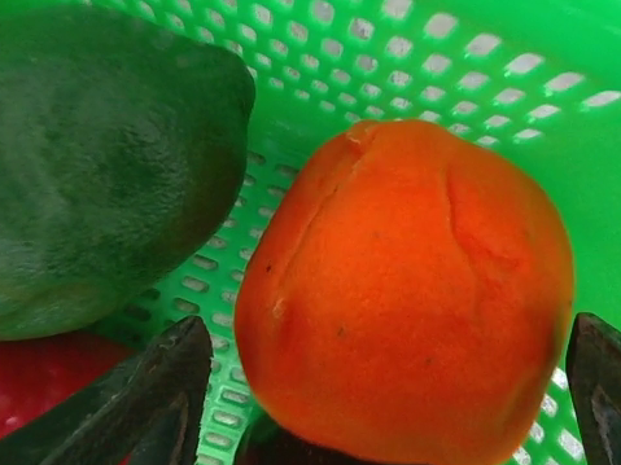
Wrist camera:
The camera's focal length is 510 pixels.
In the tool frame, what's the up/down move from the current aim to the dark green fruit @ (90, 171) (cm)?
Just 3.4 cm up.

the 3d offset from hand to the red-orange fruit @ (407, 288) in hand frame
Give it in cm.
0.3 cm to the right, 1.3 cm up and 0.0 cm back, relative to the hand.

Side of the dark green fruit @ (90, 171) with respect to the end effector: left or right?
Left!

